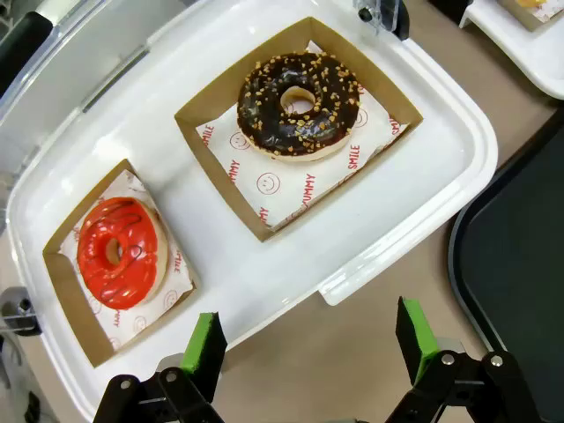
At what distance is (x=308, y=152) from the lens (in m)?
0.215

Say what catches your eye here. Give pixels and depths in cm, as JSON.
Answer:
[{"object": "white display tray", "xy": [264, 273], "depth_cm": 24.3}, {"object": "red donut", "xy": [116, 251], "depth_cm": 24.6}]

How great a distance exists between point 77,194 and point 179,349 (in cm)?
19.8

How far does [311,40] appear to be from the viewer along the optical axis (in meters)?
0.243

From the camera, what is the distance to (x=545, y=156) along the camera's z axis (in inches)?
8.32

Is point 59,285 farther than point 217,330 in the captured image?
Yes

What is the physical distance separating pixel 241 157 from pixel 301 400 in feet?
0.668

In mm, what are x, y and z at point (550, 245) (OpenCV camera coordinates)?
(222, 15, 205)

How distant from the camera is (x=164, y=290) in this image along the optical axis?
252 mm

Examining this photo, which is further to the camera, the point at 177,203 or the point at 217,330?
the point at 177,203

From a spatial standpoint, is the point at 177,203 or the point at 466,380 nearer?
the point at 466,380

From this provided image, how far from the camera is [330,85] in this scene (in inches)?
8.33

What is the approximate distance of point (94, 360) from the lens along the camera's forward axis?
0.781 ft

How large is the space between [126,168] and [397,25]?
0.253 meters

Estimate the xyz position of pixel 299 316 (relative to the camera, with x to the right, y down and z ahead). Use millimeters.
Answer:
(8, 68, 239)

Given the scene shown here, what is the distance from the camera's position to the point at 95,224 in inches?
9.18

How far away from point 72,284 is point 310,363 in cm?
24.4

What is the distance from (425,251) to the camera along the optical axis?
227mm
